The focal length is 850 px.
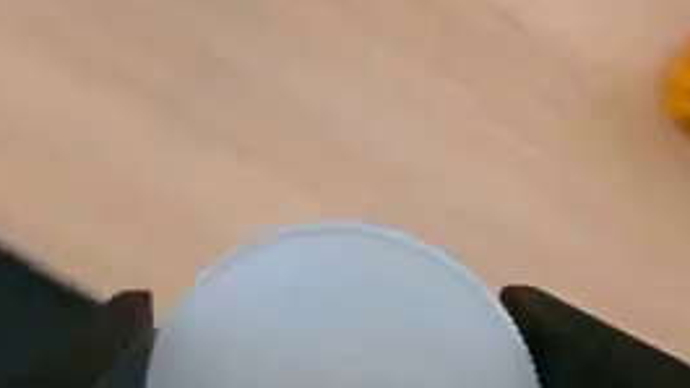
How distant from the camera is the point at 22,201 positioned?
0.831ft

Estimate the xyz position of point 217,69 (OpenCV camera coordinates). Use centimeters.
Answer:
(-4.1, -4.0, 26.4)

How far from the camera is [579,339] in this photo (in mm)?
91

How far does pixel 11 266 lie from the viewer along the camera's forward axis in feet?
0.969

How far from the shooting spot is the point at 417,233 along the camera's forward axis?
0.262 metres

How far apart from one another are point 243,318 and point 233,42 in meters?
0.184

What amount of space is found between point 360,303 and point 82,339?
3.1 centimetres

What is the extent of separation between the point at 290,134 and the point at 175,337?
0.173 m

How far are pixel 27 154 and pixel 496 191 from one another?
146 mm

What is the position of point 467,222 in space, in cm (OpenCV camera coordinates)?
(3.6, 0.9, 26.3)

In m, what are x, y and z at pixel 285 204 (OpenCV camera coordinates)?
(-0.019, 0.003, 0.260)

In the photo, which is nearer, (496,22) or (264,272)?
(264,272)

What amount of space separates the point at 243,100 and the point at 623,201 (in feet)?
0.396

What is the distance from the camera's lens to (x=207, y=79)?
264 millimetres

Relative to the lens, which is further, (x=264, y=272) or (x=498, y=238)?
(x=498, y=238)

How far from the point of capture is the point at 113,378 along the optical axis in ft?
0.263

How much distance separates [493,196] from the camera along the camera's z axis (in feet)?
0.871

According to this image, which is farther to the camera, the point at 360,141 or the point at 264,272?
the point at 360,141

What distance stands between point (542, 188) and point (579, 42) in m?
0.049

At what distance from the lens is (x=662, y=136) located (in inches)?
10.72

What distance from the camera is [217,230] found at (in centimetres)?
25.7
